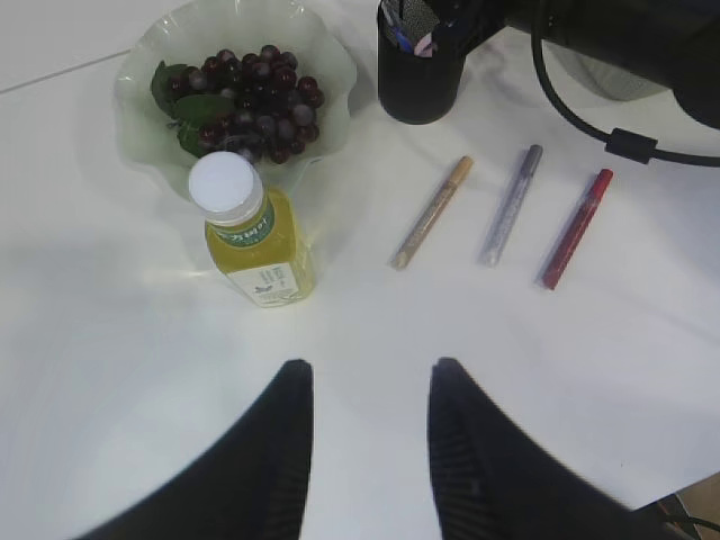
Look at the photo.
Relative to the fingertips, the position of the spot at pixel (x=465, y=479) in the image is lower.
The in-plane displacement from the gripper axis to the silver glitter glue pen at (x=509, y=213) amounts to 5.2 inches to the right and 3.1 inches down.
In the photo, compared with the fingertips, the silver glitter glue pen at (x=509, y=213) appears higher.
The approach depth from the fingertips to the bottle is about 9.3 inches.
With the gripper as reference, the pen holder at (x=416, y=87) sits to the right.
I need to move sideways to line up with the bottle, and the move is 2.8 inches to the left.
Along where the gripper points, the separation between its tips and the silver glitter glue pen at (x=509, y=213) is 15.4 inches.
